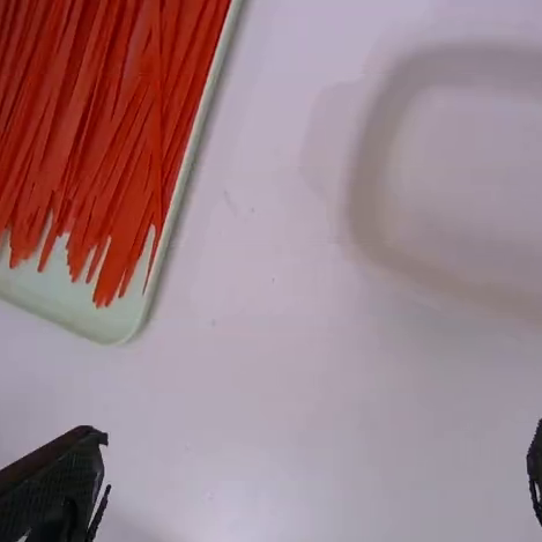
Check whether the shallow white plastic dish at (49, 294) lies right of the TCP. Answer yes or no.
No.
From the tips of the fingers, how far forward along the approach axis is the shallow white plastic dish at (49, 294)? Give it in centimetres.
Approximately 23.2 cm.
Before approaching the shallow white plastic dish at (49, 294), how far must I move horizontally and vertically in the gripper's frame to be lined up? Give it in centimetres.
Left 20.4 cm, then down 8.4 cm.
